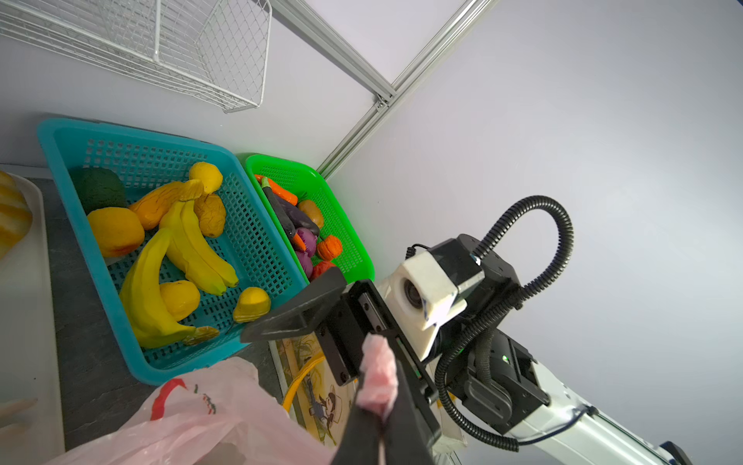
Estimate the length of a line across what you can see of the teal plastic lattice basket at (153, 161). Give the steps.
Actual size ≈ 26.9 cm
Edges: (84, 259), (255, 192)
Size in the image = sqrt((255 - 84)^2 + (259 - 192)^2) = 184 px
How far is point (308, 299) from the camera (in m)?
0.188
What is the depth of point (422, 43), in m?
0.632
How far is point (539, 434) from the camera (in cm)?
25.6
